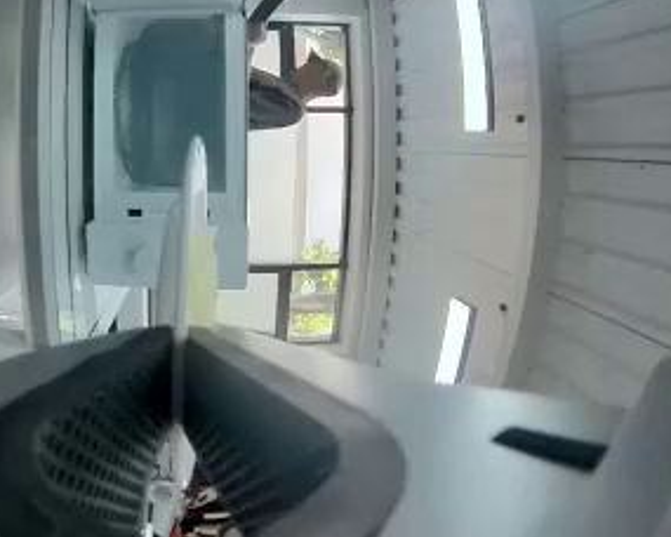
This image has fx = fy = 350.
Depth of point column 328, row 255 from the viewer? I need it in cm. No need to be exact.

Close to 328 cm.

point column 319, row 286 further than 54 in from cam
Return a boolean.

true

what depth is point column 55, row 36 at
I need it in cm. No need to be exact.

24 cm from the camera.

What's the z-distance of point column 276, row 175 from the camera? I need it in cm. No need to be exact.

The camera is 290 cm from point column 276, row 175.

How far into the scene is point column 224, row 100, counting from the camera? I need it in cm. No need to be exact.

That's 41 cm.

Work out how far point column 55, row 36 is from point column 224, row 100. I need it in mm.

~233 mm

